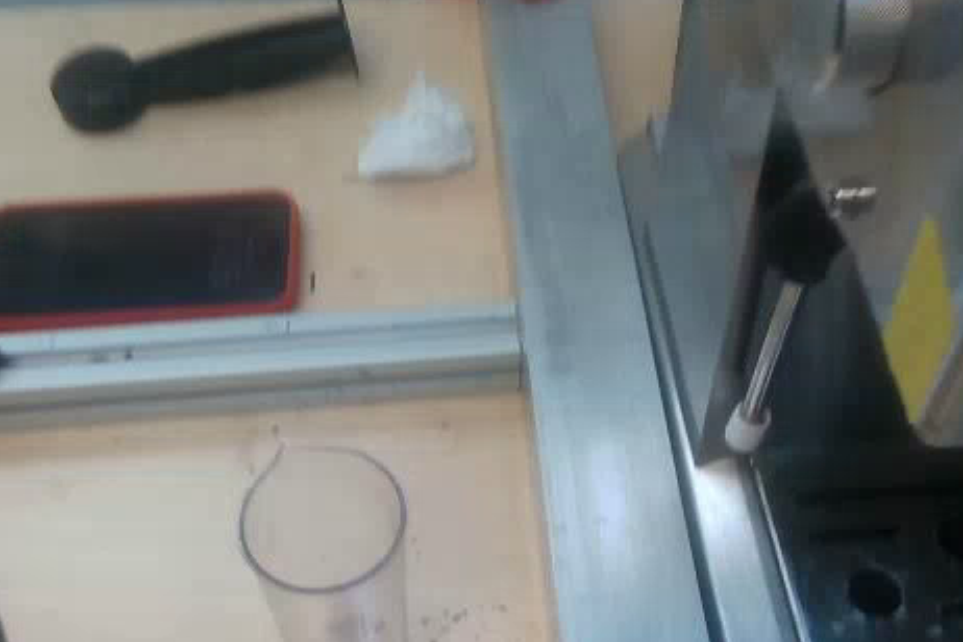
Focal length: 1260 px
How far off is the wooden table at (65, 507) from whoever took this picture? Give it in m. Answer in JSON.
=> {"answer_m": 0.525}
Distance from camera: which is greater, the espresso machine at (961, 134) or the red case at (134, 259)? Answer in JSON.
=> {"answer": "red case"}
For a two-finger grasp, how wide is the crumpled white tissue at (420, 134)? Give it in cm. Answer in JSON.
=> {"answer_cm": 5.0}
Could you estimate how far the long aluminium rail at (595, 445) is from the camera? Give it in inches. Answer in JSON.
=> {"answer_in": 18.9}
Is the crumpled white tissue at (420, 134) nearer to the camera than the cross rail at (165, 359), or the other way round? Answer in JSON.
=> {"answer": "cross rail"}
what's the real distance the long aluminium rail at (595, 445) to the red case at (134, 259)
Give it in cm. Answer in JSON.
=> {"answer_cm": 24.0}
